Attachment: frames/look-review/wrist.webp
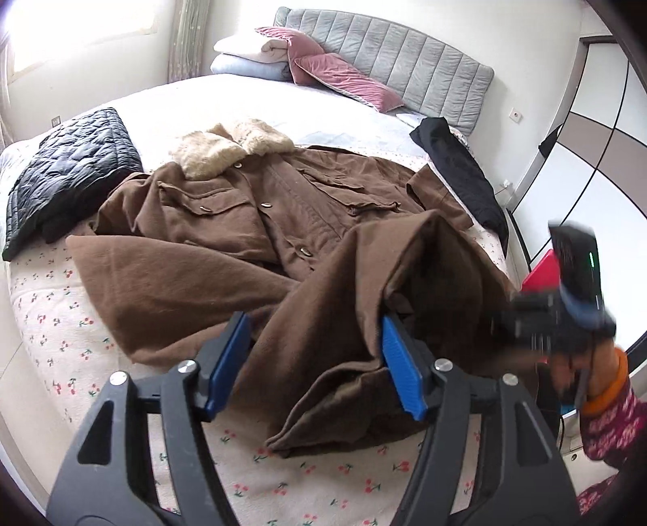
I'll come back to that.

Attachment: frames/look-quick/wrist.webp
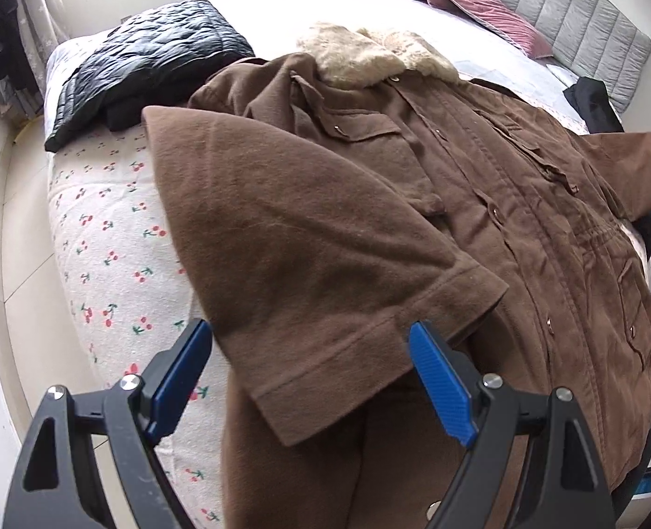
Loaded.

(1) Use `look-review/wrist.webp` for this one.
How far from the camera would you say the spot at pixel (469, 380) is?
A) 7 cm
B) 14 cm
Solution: A
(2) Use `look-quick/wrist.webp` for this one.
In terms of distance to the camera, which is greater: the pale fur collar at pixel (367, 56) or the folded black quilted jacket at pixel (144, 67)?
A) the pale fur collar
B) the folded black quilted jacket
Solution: A
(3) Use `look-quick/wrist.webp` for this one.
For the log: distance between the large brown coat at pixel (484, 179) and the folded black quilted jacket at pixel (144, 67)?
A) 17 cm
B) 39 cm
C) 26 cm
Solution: B
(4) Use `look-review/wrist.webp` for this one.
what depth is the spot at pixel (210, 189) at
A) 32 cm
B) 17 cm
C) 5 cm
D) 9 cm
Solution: A
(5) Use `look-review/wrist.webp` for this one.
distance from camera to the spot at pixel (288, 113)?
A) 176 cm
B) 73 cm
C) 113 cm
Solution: B
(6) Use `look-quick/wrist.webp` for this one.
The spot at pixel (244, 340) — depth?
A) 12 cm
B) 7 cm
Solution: A
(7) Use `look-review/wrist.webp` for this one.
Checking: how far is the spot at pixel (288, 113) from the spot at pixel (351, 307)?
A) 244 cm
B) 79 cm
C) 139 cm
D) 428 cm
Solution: B
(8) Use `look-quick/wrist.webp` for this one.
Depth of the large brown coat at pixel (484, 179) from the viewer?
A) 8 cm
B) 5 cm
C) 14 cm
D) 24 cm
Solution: D
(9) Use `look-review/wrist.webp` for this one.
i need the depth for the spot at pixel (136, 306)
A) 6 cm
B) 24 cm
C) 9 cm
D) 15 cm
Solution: D
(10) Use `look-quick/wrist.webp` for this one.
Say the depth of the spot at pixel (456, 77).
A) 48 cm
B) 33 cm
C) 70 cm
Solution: B
